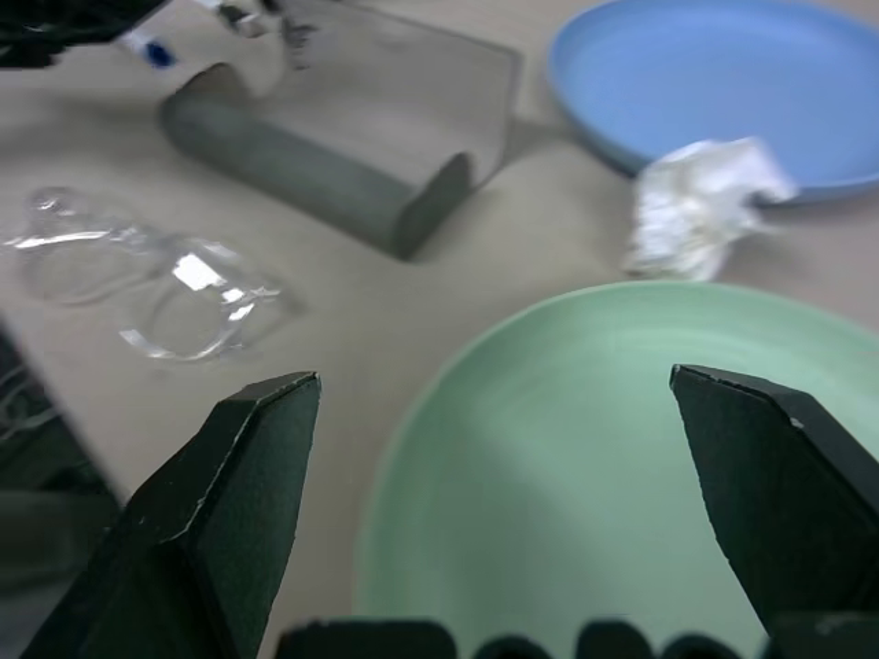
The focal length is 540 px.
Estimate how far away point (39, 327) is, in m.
0.21
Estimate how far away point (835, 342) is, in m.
0.17
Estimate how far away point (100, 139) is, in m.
0.29
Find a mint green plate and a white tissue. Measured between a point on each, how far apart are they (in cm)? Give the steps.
Mint green plate: pixel (539, 511), depth ≈ 16.2 cm
White tissue: pixel (697, 192), depth ≈ 18.4 cm
Offset across the image ≈ 11.7 cm
Depth offset = 18.4 - 16.2 = 2.2 cm
Straight-line distance = √(offset across the image² + depth offset²) = √(11.7² + 2.2²) = 11.9 cm
